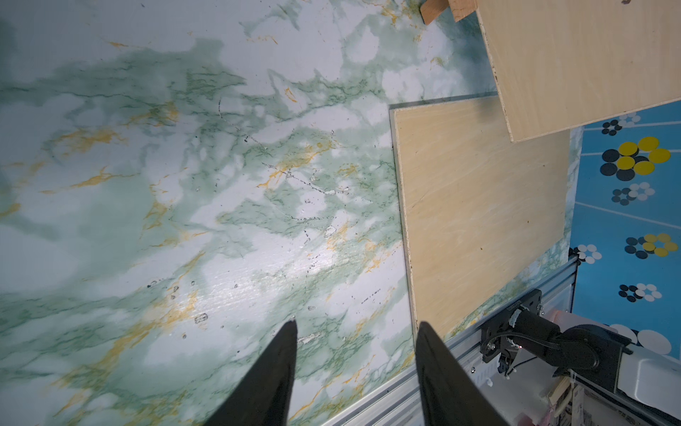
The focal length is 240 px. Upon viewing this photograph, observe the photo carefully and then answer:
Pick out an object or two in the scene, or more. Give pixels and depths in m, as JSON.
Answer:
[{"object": "flat board", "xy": [479, 207], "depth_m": 0.358}]

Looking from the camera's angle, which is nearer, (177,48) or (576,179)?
(177,48)

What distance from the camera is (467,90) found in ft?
1.020

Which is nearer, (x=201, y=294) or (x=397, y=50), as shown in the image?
(x=201, y=294)

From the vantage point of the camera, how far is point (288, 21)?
0.189m

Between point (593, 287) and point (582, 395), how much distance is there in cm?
38.3

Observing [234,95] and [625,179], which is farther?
[625,179]

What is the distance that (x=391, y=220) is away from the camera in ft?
0.901

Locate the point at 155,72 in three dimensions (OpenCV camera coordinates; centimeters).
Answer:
(-12.7, -7.7, 15.3)

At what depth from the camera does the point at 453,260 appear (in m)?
0.341

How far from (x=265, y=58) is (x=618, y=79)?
0.987 ft

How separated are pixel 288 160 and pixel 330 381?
8.91 inches

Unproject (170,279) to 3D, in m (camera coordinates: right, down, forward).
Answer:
(-0.132, 0.053, 0.172)

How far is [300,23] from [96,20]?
0.126m

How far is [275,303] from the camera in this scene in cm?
21.6

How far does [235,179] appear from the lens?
185mm

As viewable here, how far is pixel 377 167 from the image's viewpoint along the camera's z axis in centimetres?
25.4

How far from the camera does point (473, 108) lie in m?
0.316
